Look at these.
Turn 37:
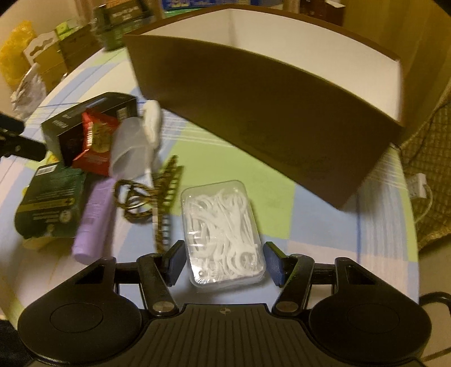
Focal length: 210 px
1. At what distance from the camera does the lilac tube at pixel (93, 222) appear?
About 167 mm
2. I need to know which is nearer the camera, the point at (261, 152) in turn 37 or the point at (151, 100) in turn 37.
The point at (261, 152) in turn 37
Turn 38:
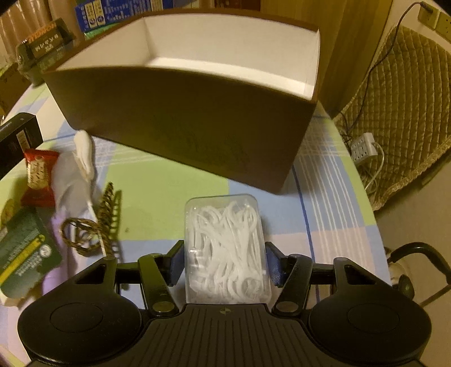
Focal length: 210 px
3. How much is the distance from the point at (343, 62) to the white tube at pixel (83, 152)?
About 879 mm
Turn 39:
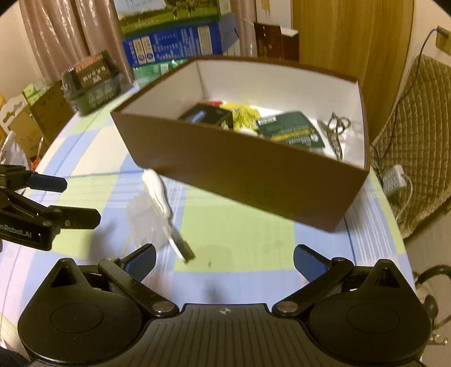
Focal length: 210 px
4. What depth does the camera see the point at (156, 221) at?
About 257 mm
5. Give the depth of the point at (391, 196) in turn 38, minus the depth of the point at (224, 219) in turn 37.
379 mm
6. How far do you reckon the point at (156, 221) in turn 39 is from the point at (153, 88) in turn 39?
About 234 mm
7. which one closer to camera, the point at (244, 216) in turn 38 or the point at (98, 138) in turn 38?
The point at (244, 216) in turn 38
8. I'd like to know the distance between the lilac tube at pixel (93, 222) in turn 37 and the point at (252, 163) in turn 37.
About 174 mm
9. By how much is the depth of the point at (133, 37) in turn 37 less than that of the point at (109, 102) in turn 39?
370 mm
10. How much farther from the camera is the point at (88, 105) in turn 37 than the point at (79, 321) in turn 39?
181 mm
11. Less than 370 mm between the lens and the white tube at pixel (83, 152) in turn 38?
Yes
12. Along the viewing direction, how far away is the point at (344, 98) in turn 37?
About 111 mm
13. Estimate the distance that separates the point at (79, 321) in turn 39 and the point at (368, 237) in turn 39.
About 300 mm
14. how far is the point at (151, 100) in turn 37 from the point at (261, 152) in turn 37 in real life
About 199 mm
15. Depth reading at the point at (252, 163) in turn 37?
About 227 mm
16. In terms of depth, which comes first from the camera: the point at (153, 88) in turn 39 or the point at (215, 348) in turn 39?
The point at (215, 348) in turn 39
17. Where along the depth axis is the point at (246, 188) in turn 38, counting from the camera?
About 217 mm
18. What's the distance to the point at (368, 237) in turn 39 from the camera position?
About 228 mm
